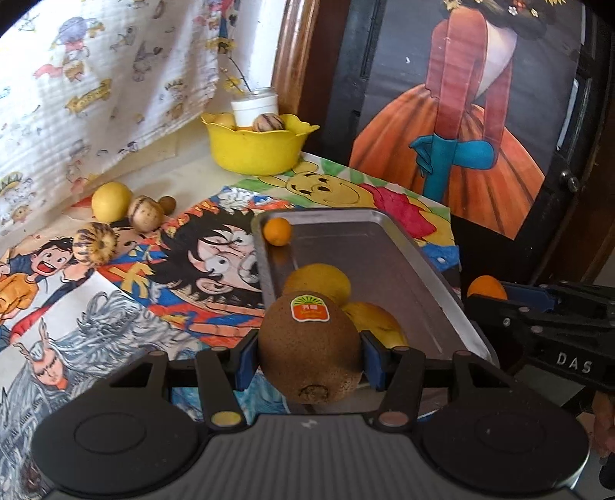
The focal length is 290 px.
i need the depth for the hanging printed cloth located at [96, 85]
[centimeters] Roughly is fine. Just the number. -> 22
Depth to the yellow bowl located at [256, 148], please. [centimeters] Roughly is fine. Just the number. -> 44
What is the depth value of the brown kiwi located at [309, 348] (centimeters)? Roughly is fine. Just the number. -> 12
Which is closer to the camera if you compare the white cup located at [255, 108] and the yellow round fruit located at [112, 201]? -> yellow round fruit
